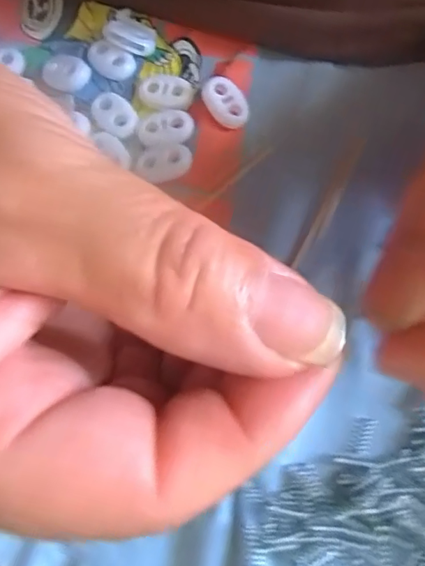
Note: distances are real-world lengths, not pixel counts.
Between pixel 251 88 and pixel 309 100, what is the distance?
0.025 metres

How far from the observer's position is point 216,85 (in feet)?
0.635

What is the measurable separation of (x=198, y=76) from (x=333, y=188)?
0.078m

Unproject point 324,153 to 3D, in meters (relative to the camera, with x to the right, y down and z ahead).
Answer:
(0.044, -0.052, 0.192)

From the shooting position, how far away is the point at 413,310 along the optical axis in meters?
0.088

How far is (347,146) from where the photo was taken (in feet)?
0.629

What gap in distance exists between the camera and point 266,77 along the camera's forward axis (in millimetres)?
204

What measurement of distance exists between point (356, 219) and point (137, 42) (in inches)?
4.66

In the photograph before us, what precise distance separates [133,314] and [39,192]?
23 mm

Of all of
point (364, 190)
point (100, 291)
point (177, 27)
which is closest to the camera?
point (100, 291)

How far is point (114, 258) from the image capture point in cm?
7.4

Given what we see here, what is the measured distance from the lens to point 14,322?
7.8 centimetres

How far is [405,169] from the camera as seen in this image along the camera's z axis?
0.182 meters

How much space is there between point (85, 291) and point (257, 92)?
156 millimetres

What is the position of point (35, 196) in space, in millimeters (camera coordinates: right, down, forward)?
(-26, -13, 73)

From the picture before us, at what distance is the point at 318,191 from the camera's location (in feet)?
0.620

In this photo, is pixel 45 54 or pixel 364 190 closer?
pixel 364 190

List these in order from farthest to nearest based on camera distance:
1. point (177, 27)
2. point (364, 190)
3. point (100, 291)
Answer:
point (177, 27), point (364, 190), point (100, 291)

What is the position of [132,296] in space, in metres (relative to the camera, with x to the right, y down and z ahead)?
(-0.012, 0.002, 0.075)

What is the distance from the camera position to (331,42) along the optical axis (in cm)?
19.8

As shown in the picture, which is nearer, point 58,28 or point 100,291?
point 100,291

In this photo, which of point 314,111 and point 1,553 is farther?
point 314,111
